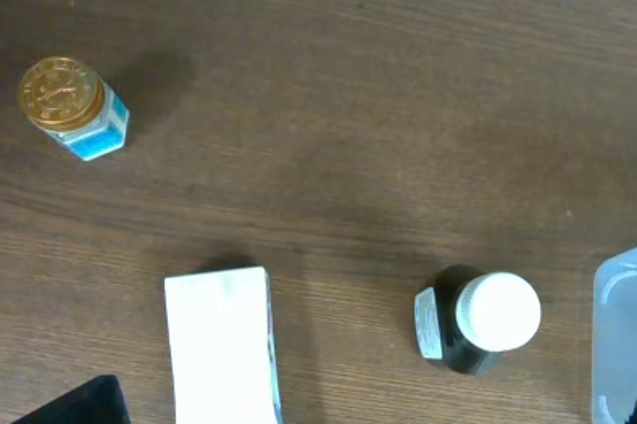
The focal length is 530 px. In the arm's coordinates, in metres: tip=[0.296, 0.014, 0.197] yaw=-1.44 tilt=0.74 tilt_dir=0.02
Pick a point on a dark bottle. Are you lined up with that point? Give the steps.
Dark bottle: at (478, 310)
Going straight down, the gripper lands at: (344, 378)
Offset right in the picture ≈ 0.046 m
Offset up in the picture ≈ 0.028 m
Picture right, in the arm's axes = (cos(yaw), sin(yaw)) = (cos(-1.44), sin(-1.44)) = (0.130, -0.991)
Picture up, in the arm's axes = (-sin(yaw), cos(yaw)) = (0.991, 0.130)
Move = offset right * picture right + offset up * picture up = 0.046 * (0.130, -0.991) + 0.028 * (0.991, 0.130) = (0.034, -0.042) m
Target = tip + move = (0.296, 0.014) + (0.034, -0.042) = (0.330, -0.028) m
Length of the move = sqrt(0.034^2 + (-0.042)^2) = 0.054 m
Lined up (within 0.02 m)? 0.054 >= 0.02, so no
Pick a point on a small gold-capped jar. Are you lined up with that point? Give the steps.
Small gold-capped jar: at (70, 103)
Going straight down, the gripper lands at: (344, 378)
Offset right in the picture ≈ -0.147 m
Offset up in the picture ≈ 0.133 m
Picture right, in the arm's axes = (cos(yaw), sin(yaw)) = (cos(-1.44), sin(-1.44)) = (0.130, -0.991)
Picture up, in the arm's axes = (-sin(yaw), cos(yaw)) = (0.991, 0.130)
Move = offset right * picture right + offset up * picture up = -0.147 * (0.130, -0.991) + 0.133 * (0.991, 0.130) = (0.113, 0.163) m
Target = tip + move = (0.296, 0.014) + (0.113, 0.163) = (0.409, 0.177) m
Length of the move = sqrt(0.113^2 + 0.163^2) = 0.198 m
Lined up (within 0.02 m)? 0.198 >= 0.02, so no
